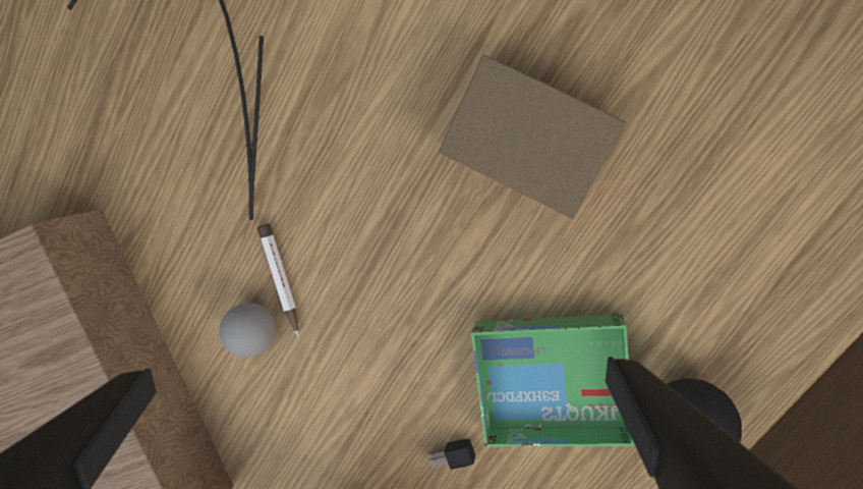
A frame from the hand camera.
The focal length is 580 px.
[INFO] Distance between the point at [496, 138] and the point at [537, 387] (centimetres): 17.9
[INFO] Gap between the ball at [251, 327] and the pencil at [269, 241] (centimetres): 0.9
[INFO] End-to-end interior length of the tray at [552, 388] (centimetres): 9.6
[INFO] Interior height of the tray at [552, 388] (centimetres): 2.1
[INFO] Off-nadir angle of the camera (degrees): 17
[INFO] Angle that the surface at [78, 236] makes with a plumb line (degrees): 0
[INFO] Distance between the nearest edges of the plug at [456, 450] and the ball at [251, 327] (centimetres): 14.1
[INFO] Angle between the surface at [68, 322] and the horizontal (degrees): 0
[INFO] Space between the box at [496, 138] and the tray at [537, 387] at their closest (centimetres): 7.2
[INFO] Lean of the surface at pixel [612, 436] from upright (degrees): 0
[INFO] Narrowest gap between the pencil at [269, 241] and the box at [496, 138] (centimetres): 14.2
